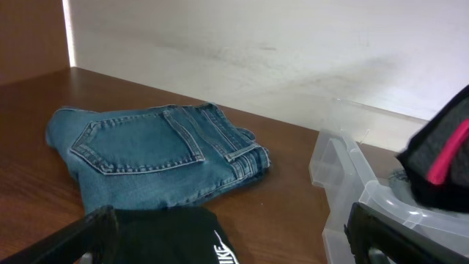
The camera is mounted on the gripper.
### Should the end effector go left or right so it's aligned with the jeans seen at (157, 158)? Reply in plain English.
To reach the jeans seen at (157, 158), the hand has to go left.

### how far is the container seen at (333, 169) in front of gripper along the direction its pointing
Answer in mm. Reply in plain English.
The fingertips would draw even with the container seen at (333, 169) after a forward move of 241 millimetres.

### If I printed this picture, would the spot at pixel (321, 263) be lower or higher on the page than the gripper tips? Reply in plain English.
The spot at pixel (321, 263) is lower in the picture.

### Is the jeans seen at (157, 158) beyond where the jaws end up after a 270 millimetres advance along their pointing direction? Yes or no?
no

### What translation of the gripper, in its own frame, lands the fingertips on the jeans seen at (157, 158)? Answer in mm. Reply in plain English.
The hand-frame displacement from the fingertips to the jeans seen at (157, 158) is 102 millimetres left, 95 millimetres down and 194 millimetres forward.

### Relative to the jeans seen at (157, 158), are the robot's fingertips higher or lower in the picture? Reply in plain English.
In the picture, the robot's fingertips appear lower than the jeans seen at (157, 158).

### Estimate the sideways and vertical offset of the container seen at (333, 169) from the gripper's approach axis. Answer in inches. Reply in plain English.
The alignment correction needed for the container seen at (333, 169) in the gripper's own frame is 6.1 inches right and 5.7 inches down.

